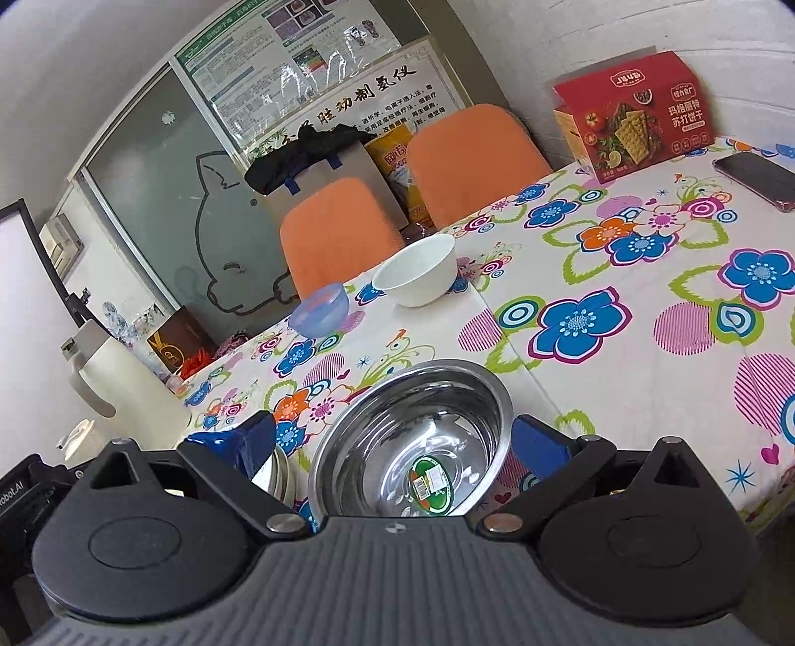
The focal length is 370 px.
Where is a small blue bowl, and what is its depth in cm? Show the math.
Location: (321, 315)
Opposite edges: (297, 331), (347, 295)
Size in pixels = √((347 − 297)² + (331 − 295)²) = 62 px
Physical size ≈ 8.6 cm
Distance from the camera = focal length × physical size ÷ size in pixels = 370 × 8.6 ÷ 62 = 51.3 cm
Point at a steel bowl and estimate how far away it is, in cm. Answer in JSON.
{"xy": [429, 431], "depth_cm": 27.4}
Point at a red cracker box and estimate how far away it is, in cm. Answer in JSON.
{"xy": [625, 117], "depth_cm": 37.9}
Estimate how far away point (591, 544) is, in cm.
4.5
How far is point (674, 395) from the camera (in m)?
0.18
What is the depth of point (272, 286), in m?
1.70
